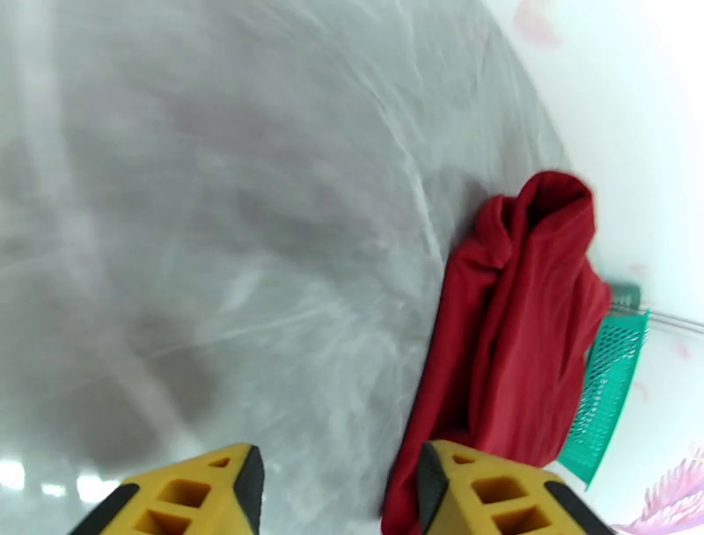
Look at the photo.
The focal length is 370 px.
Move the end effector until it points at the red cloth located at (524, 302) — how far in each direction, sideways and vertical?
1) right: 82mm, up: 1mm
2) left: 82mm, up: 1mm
1)
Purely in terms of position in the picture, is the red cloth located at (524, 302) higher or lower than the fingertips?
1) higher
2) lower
1)
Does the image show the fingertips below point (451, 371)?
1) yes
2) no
1)
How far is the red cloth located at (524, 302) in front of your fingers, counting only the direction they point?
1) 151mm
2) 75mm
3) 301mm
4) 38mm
2)
